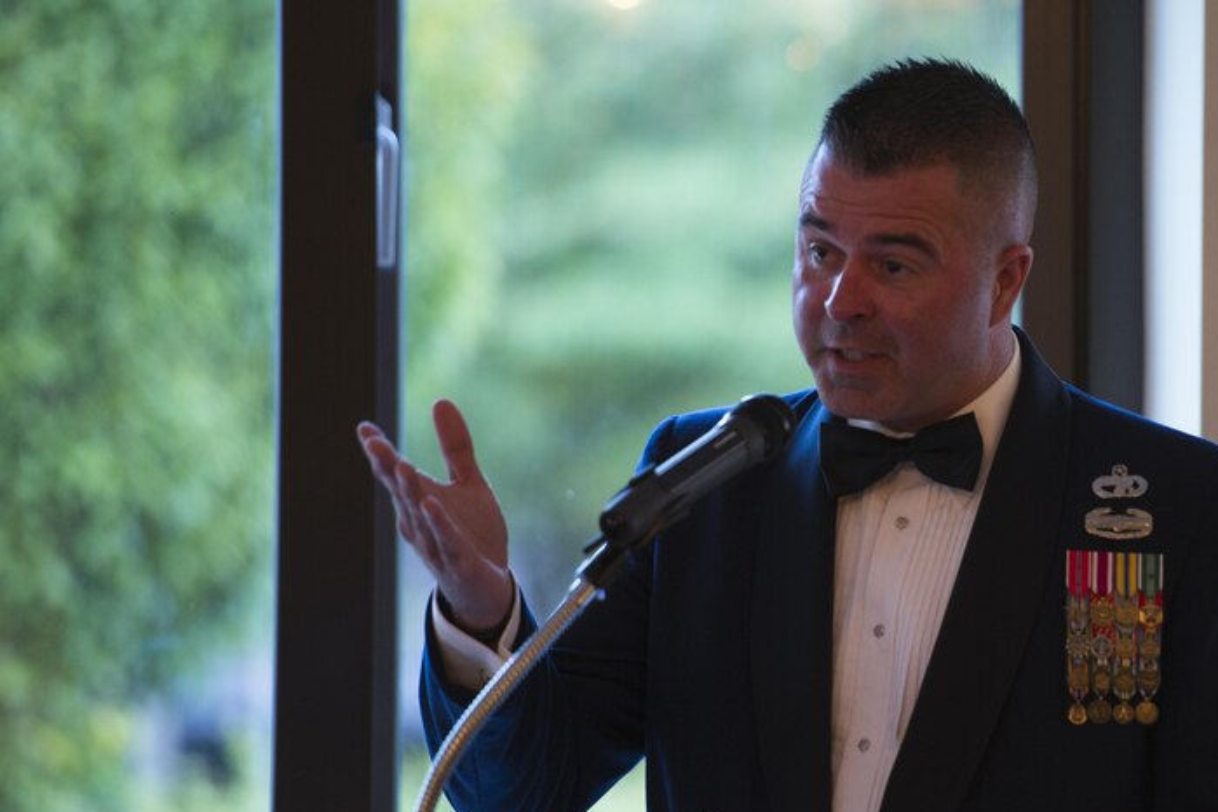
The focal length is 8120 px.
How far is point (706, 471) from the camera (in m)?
5.357
